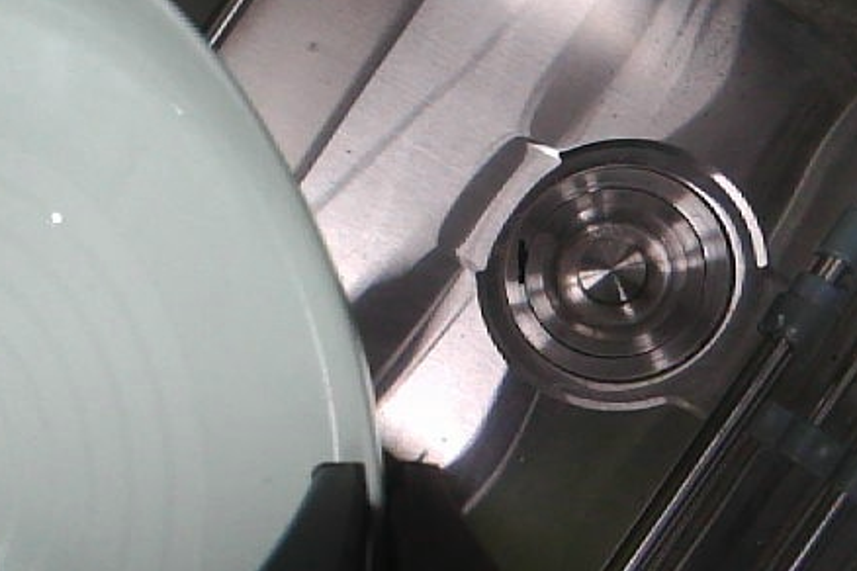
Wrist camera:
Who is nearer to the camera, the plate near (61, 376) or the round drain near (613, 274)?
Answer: plate
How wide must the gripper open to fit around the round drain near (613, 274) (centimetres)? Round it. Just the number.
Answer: 11
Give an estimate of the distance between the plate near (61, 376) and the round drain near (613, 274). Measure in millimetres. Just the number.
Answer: 356
